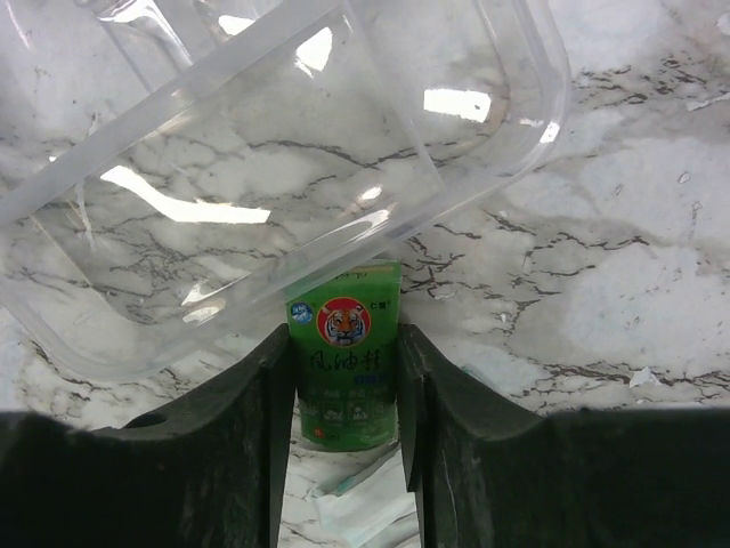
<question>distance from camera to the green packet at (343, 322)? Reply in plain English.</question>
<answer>From the lens, the green packet at (343, 322) is about 12.7 cm away.</answer>
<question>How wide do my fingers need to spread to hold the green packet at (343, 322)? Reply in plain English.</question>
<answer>The green packet at (343, 322) has a width of 2.9 cm.</answer>
